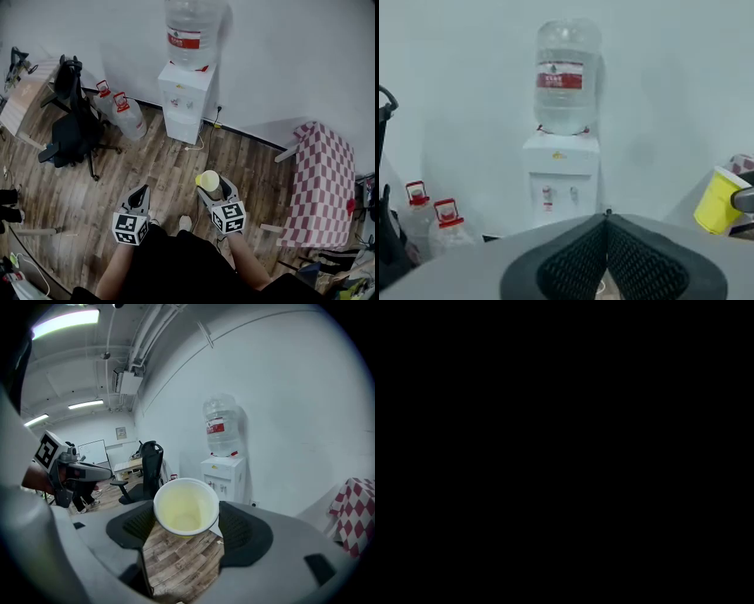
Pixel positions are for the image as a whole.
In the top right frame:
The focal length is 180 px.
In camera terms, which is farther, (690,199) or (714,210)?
(690,199)

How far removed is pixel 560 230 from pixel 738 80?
1281 mm

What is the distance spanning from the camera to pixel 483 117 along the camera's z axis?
0.948 m

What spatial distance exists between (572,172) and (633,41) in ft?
2.259

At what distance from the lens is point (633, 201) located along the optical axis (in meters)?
1.031

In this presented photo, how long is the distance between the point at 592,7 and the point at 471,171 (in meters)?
1.088

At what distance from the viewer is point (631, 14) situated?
73.0cm

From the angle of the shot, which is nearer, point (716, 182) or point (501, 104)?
point (716, 182)

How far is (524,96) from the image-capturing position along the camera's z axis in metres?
0.899

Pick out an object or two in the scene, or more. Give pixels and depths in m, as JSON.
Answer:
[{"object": "dispenser", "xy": [556, 171], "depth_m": 0.703}]

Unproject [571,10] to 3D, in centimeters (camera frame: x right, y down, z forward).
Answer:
(-0.1, -67.1, 75.6)

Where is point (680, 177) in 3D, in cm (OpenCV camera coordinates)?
(66.5, 18.1, 96.7)

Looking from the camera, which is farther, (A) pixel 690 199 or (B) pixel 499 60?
(A) pixel 690 199

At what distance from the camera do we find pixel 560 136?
2.503 ft

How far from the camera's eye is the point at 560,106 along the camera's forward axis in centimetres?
68.3

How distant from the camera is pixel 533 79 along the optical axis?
872 mm

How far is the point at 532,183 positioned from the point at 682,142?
2.640 feet

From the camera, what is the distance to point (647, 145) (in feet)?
3.032
